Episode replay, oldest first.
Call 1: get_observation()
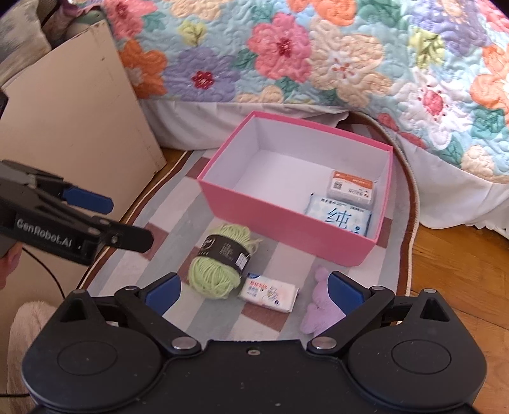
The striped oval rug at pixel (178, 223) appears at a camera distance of 17.9 in.
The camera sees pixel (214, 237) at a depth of 13.9 in.
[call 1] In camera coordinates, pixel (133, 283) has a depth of 15.4 in.
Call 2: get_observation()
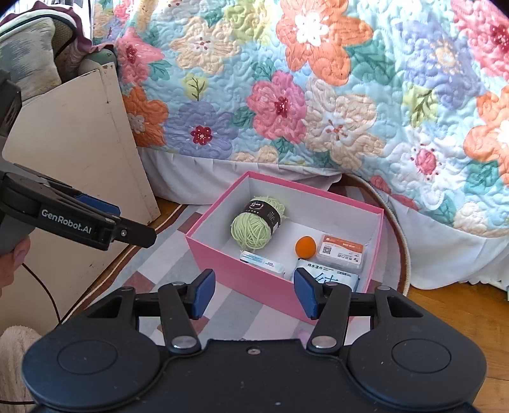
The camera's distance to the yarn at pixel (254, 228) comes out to 16.8 in.
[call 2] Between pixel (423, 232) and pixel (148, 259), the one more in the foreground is pixel (423, 232).
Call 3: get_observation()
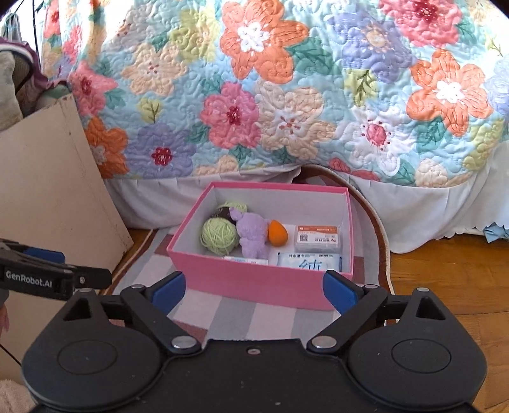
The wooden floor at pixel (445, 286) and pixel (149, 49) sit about 32.2 in from each other.
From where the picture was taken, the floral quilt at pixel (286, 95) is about 14.0 in away.
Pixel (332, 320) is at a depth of 13.7 in.
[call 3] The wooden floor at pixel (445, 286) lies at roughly 13.7 in from the camera.
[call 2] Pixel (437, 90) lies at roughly 8.5 in from the camera.
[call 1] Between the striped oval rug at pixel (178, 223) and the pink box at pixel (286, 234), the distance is 8.6 in.
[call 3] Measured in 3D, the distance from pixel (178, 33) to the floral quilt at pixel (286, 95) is 11.9 in.
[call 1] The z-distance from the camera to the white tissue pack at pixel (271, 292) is 13.6 in.
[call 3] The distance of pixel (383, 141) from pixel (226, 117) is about 12.7 in.
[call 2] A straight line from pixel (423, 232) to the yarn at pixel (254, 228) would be 12.1 in long.
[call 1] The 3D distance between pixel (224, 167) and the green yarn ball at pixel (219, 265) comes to 7.5 in.
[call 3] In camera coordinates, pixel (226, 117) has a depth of 18.8 in.
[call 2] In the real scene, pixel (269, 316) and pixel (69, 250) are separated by 15.6 in, point to point.
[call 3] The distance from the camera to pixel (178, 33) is 15.0 in.
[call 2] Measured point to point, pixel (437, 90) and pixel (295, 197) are 13.0 in apart.
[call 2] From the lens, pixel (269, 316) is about 14.7 in away.
